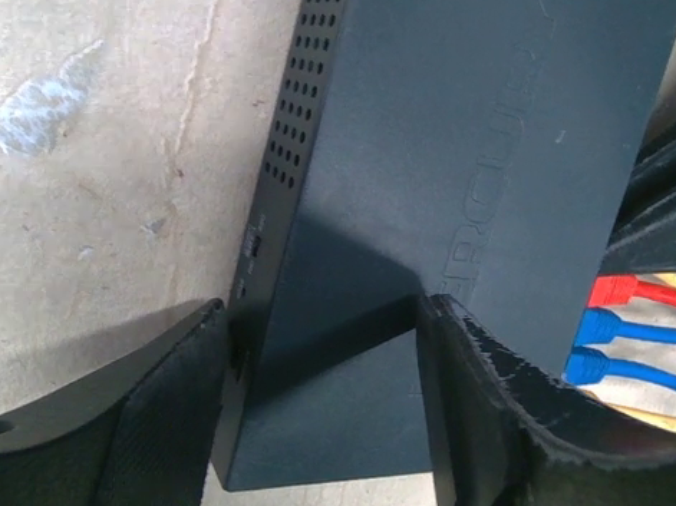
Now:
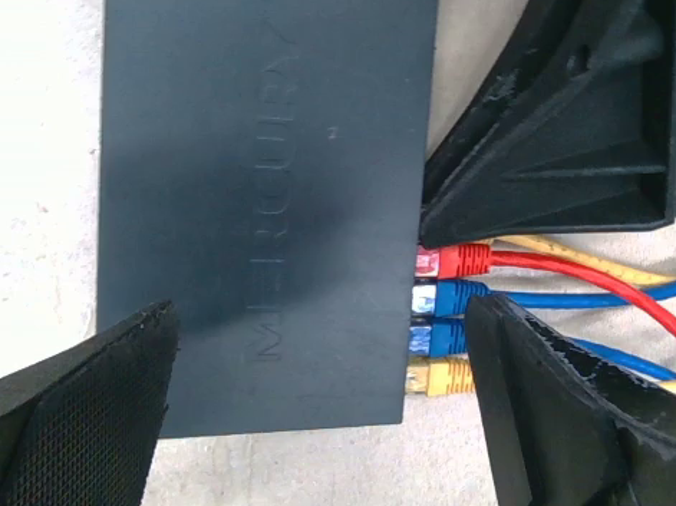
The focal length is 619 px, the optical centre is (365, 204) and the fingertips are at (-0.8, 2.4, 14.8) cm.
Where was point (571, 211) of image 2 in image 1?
out of view
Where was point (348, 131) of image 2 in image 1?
[572, 136]
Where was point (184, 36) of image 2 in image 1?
out of view
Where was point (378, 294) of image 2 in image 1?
[544, 317]
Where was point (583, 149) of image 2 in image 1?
out of view
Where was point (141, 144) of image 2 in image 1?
[370, 113]
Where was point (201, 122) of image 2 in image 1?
[440, 97]
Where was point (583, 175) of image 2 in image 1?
out of view
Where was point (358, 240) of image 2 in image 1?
[544, 258]
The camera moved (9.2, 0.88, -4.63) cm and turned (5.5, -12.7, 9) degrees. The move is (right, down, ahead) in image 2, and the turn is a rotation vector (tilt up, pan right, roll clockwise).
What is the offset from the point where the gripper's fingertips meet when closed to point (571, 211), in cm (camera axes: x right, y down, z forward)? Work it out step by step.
Same point in image 1: out of view, so can't triangulate
Estimated depth: about 20.3 cm
Right of the camera = (x - centre x) * depth / focal length = (571 - 365) * 20.3 / 619 = 6.8 cm
Down from the camera = (y - centre y) * depth / focal length = (211 - 204) * 20.3 / 619 = 0.2 cm
Offset = (right, down, depth) - fingertips = (6.8, 0.2, 20.3) - (-0.8, 2.4, 14.8) = (7.6, -2.2, 5.5) cm
If I closed now, would that point be between the fingertips? no
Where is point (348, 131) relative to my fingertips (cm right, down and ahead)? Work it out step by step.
Same point in image 1: (572, 136)
Lens distortion: small
Without the rotation = (572, 136) rotated by (-5.5, 12.7, -9) degrees = (726, 146)
Disparity in x = 726 - 348 = 378 px
Pixels from centre = 726 - 365 = 361 px
Depth = (focal length * move right - pixels from centre * move ahead) / disparity = (619 * 9.2 - 361 * (-4.63)) / 378 = (5694.8 - (-1671.43)) / 378 = 7366.23 / 378 = 19.5 cm
Right of the camera = (x - centre x) * depth / focal length = (348 - 365) * 19.5 / 619 = -0.5 cm
Down from the camera = (y - centre y) * depth / focal length = (131 - 204) * 19.5 / 619 = -2.3 cm
Offset = (right, down, depth) - fingertips = (-0.5, -2.3, 19.5) - (-0.8, 2.4, 14.8) = (0.3, -4.7, 4.7) cm
If I closed now, would that point be between the fingertips? no
